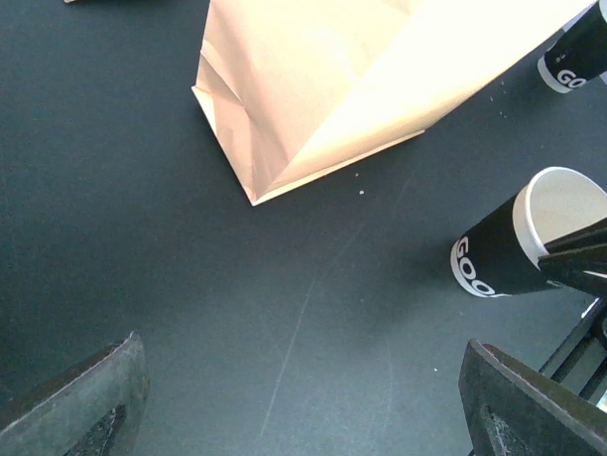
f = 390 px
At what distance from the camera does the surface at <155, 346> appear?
~25.2 cm
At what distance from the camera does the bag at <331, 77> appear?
~17.8 cm
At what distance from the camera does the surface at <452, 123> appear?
~42.9 cm
